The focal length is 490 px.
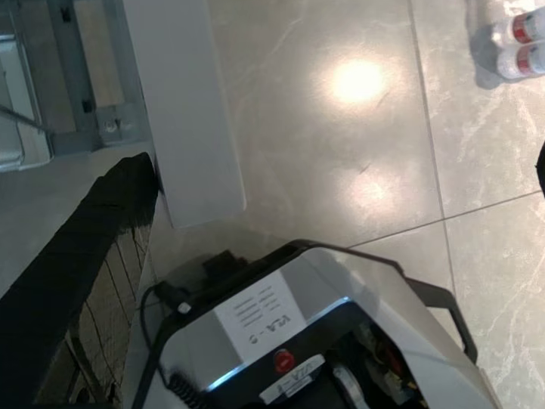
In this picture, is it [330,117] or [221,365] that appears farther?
[330,117]

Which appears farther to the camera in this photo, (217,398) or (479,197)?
(479,197)

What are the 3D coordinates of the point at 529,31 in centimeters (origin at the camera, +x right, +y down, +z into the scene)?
(50.7, -34.2, 92.0)

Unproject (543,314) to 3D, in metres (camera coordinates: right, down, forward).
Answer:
(0.660, 0.268, 1.154)

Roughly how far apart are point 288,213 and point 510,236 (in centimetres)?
54.6

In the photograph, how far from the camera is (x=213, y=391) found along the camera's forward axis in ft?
2.195

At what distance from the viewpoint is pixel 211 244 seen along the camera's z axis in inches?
34.72

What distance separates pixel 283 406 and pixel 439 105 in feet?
2.152

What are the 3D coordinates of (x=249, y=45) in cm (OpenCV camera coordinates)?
(-4.0, -28.0, 86.3)

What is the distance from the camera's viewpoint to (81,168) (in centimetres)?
80.3

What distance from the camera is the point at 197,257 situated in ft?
2.875

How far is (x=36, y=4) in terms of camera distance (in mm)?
767

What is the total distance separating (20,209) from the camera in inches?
30.69

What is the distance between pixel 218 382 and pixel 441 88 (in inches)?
28.05

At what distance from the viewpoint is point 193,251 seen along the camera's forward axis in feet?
2.862

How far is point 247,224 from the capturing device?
0.898 meters

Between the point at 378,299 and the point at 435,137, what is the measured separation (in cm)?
43.1

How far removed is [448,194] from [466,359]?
14.22 inches

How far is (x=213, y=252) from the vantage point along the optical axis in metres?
0.882

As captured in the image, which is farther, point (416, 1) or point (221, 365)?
point (416, 1)

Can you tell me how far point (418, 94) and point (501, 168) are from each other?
0.888 feet
